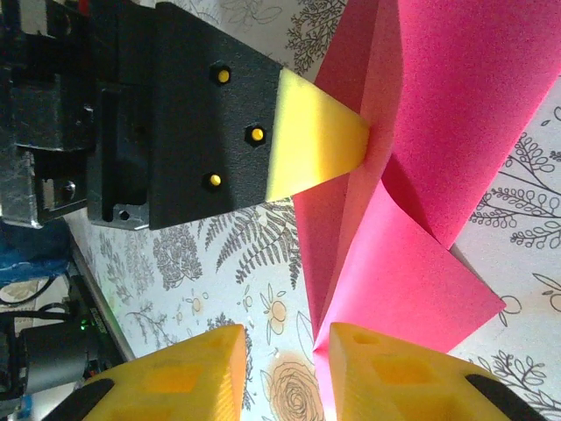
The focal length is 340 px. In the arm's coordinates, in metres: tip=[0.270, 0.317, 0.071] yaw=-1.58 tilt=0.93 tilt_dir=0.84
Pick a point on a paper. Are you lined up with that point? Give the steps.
Paper: at (408, 291)
Going straight down, the gripper lands at: (386, 313)
Gap right in the image ≈ 0.008 m
Gap up in the image ≈ 0.008 m
Image right, in the arm's axes = (cos(yaw), sin(yaw)) = (cos(-1.58), sin(-1.58)) = (-0.009, -1.000)
Image up, in the arm's axes = (-sin(yaw), cos(yaw)) = (1.000, -0.009)
Move = gap right × image right + gap up × image up = 0.008 × (-0.009, -1.000) + 0.008 × (1.000, -0.009) = (0.008, -0.008) m
New position = tip + move = (0.270, 0.317) + (0.008, -0.008) = (0.278, 0.309) m
Distance to move = √(0.008² + (-0.008)²) = 0.011 m
Lined up (within 0.02 m)? 0.011 < 0.02, so yes
